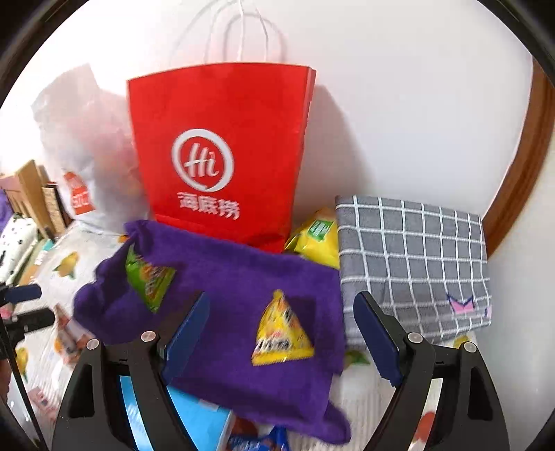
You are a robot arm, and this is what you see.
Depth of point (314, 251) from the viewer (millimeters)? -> 305 mm
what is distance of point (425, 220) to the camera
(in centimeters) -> 30.6 cm
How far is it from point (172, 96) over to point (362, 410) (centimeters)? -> 41.8 cm
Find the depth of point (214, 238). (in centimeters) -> 30.6 cm
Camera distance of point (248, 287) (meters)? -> 0.289 m
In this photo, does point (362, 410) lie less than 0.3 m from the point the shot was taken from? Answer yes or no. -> Yes
